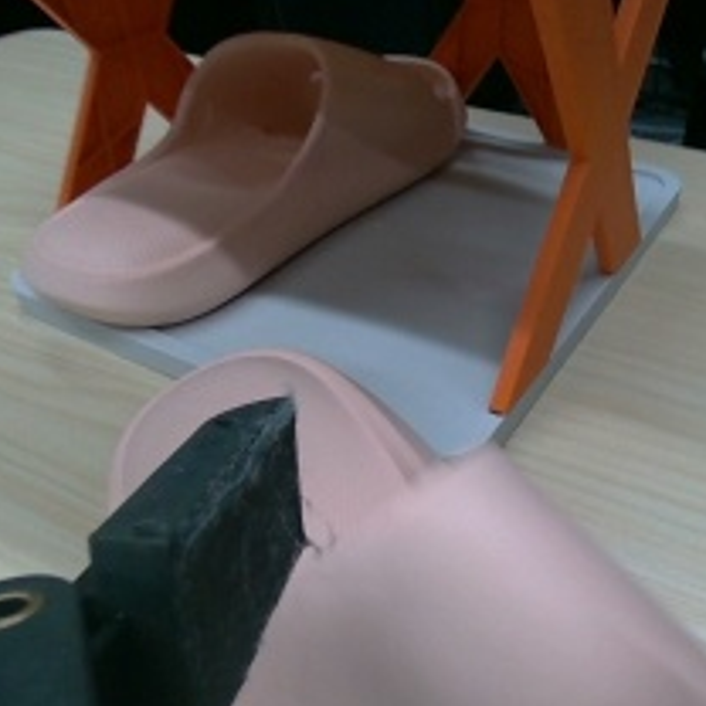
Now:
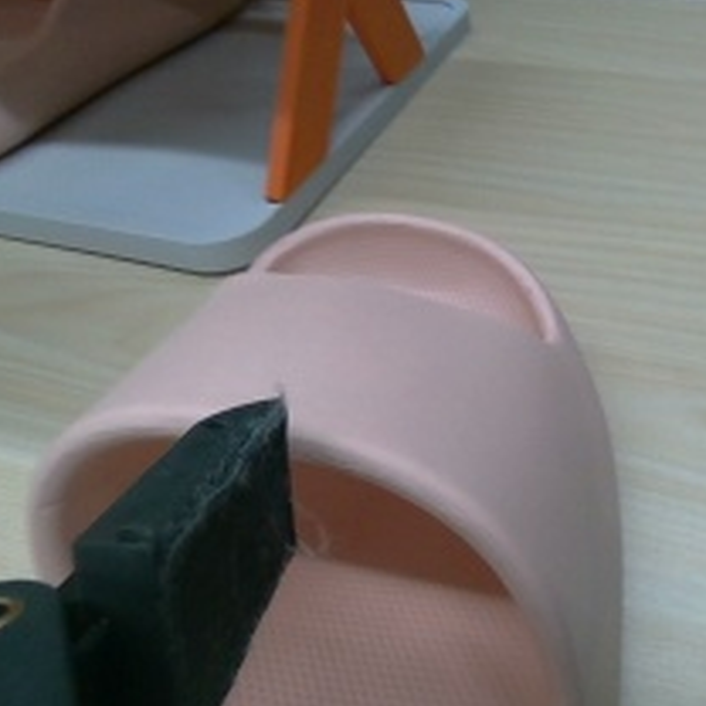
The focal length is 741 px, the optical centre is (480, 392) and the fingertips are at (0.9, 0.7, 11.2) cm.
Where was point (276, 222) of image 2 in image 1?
[495, 437]
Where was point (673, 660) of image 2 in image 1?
out of view
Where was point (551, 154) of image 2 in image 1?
out of view
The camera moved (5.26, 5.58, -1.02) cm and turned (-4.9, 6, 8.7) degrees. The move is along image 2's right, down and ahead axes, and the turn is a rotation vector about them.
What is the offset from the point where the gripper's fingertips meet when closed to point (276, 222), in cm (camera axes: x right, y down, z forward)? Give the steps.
In image 1: (495, 437)
Lens distortion: small
Corrected for the turn = (495, 437) rotated by (4.9, -6, -8.7) degrees = (419, 377)
Parallax in y = 377 - 222 = 155 px
Pixels from centre = 377 - 392 = -15 px
Depth = (focal length * move down - pixels from centre * move ahead) / parallax = (741 * 5.58 - (-15) * (-1.02)) / 155 = (4134.78 - 15.3) / 155 = 4119.48 / 155 = 26.6 cm
Right of the camera = (x - centre x) * depth / focal length = (276 - 480) * 26.6 / 741 = -7.3 cm
Down from the camera = (y - centre y) * depth / focal length = (222 - 392) * 26.6 / 741 = -6.1 cm
Offset = (right, down, depth) - fingertips = (-7.3, -6.1, 26.6) - (0.9, 0.7, 11.2) = (-8.2, -6.8, 15.4) cm
Is that point where the fingertips would close? no
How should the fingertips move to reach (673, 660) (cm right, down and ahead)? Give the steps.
In image 1: out of view, so can't triangulate
Estimated depth ≈ 16.2 cm
Right of the camera = (x - centre x) * depth / focal length = (673 - 480) * 16.2 / 741 = 4.2 cm
Down from the camera = (y - centre y) * depth / focal length = (660 - 392) * 16.2 / 741 = 5.9 cm
Offset = (right, down, depth) - fingertips = (4.2, 5.9, 16.2) - (0.9, 0.7, 11.2) = (3.3, 5.2, 5.0) cm
Is that point where the fingertips would close? no
